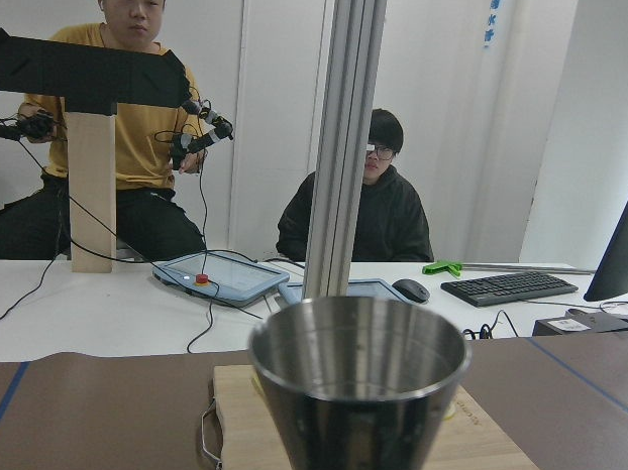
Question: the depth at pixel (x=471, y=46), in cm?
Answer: Looks like 267.7 cm.

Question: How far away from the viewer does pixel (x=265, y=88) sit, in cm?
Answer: It's about 245.2 cm away.

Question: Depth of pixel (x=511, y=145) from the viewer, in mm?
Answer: About 2447 mm from the camera.

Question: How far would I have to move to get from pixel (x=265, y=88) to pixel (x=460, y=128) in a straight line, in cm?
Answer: Just about 116.8 cm.

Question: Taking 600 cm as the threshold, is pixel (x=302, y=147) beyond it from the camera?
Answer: No.

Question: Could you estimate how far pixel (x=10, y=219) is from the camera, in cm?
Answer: Somewhere near 132.0 cm.

